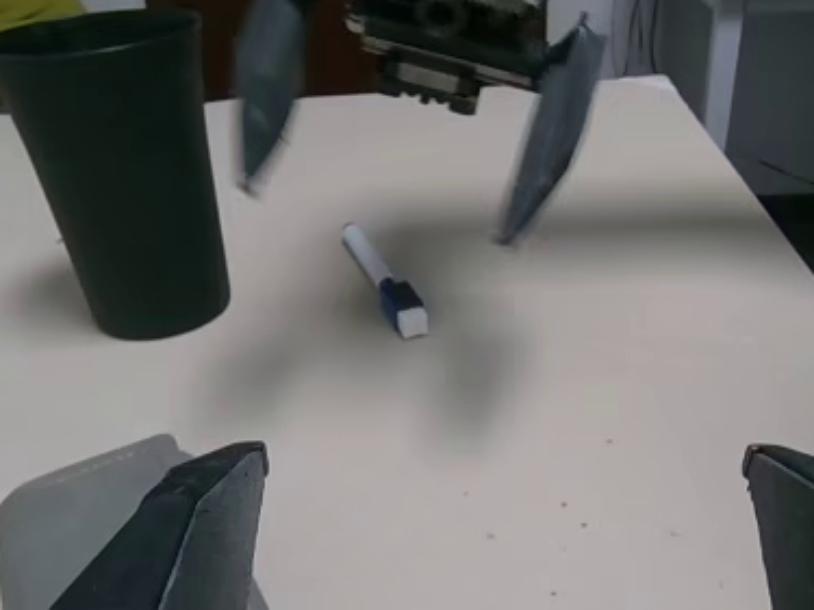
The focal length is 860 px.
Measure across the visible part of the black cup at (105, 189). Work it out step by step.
True size ~ 14.3 cm
Endpoints: (86, 17), (123, 338)
Size in the image = sqrt((123 - 86)**2 + (338 - 17)**2) = 323 px
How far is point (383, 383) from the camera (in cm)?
32.4
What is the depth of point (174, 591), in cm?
8.9
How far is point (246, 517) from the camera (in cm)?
11.9
